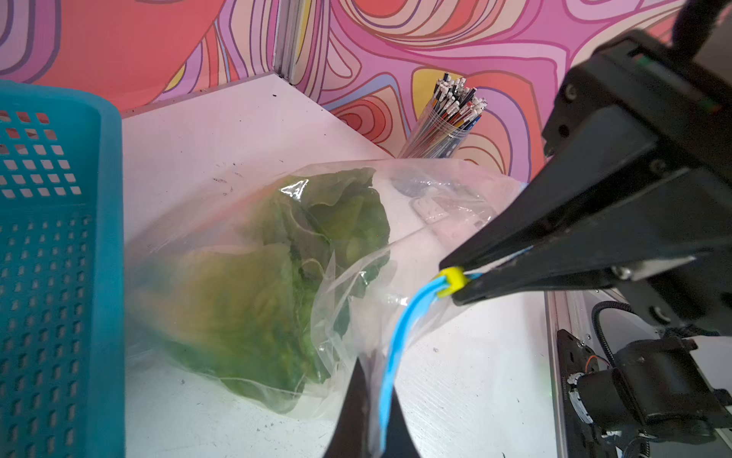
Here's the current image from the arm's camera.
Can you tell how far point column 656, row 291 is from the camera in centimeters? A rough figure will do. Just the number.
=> 11
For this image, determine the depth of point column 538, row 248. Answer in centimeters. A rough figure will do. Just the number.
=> 10
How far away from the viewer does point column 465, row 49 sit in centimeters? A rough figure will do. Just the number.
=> 46
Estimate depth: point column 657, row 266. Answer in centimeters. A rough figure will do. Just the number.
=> 10
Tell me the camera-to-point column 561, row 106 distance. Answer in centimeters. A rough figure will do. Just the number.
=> 12
